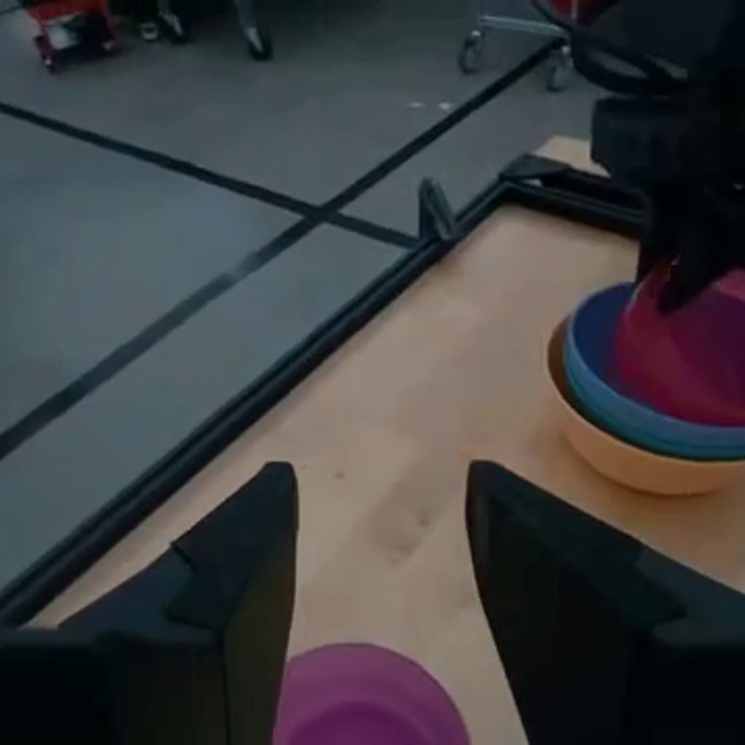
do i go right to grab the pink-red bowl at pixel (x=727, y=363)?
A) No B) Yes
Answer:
B) Yes
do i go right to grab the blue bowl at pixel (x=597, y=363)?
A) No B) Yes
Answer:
B) Yes
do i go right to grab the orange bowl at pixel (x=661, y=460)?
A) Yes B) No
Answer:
A) Yes
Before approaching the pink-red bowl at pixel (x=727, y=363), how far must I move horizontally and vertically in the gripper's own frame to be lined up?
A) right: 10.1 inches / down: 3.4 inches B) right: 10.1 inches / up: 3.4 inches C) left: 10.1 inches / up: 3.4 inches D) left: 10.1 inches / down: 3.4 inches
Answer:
A) right: 10.1 inches / down: 3.4 inches
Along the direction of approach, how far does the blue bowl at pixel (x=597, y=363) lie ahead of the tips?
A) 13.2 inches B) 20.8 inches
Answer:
A) 13.2 inches
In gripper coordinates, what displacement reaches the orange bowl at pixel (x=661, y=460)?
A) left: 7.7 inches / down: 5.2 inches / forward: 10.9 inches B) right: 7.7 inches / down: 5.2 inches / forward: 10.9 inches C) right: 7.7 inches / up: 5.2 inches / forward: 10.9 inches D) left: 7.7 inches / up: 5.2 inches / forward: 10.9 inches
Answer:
B) right: 7.7 inches / down: 5.2 inches / forward: 10.9 inches
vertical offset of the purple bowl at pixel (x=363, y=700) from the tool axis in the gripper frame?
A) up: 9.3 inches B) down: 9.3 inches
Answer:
B) down: 9.3 inches
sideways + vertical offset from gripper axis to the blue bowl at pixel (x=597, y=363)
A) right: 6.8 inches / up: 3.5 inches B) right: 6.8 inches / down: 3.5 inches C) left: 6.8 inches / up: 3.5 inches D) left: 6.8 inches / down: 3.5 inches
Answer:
B) right: 6.8 inches / down: 3.5 inches
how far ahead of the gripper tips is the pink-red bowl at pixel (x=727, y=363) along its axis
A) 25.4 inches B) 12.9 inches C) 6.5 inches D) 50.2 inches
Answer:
B) 12.9 inches
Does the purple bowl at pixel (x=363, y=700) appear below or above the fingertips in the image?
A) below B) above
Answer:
A) below
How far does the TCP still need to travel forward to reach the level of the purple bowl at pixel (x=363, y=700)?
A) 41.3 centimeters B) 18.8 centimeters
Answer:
B) 18.8 centimeters
